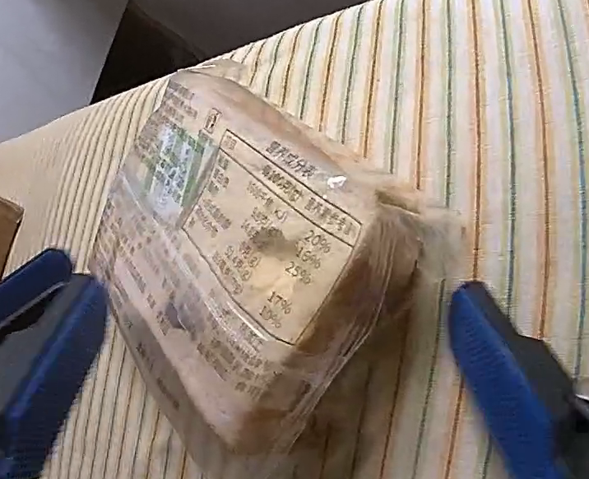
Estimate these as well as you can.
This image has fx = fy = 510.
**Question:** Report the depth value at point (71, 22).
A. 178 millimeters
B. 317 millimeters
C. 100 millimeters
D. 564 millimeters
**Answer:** D

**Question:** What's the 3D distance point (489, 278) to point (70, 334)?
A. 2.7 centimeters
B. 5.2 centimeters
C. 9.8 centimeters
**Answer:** C

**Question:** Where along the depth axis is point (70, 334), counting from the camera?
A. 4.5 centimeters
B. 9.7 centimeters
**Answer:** B

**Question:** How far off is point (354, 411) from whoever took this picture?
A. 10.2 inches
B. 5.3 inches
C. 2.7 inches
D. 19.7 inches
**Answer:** B

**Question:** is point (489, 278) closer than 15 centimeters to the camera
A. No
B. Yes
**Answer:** B

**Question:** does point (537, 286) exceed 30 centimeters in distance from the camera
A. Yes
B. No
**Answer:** B

